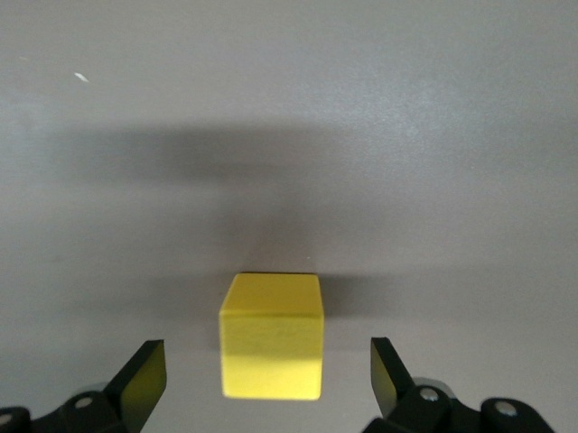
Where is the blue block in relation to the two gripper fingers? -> The block is yellow, not blue; it's between them
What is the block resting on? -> A plain grey surface
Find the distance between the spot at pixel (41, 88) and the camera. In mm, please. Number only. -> 193
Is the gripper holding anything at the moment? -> No, its fingers are open and empty
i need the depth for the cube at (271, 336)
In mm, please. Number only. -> 168
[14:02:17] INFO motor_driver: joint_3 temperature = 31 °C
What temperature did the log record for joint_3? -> 31 °C
